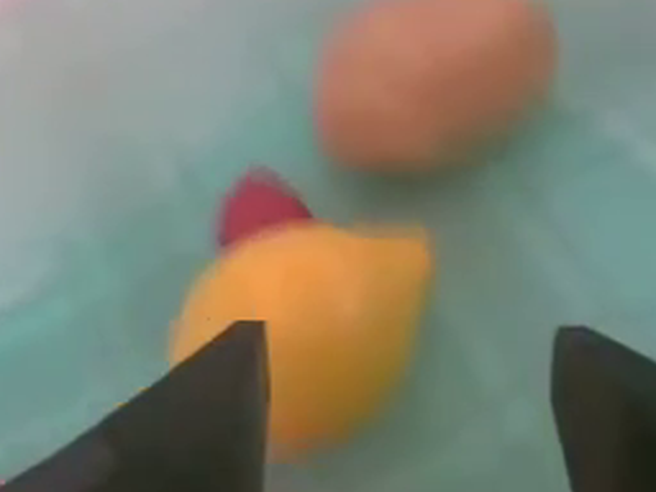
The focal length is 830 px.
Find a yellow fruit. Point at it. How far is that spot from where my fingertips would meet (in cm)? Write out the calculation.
Where the fingertips would meet: pixel (411, 381), depth ≈ 10.9 cm
Yellow fruit: pixel (329, 283), depth ≈ 15.7 cm
Ahead = object depth - fingertip depth = 15.7 - 10.9 = 4.8 cm
Right of the fingertips ≈ -1.1 cm
Down from the fingertips ≈ -1.0 cm
Distance = √(ahead² + right² + down²) = √(4.8² + (-1.1)² + (-1.0)²) = 5.0 cm
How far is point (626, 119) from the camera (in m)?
0.209
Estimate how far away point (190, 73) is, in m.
0.235
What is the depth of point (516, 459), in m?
0.180
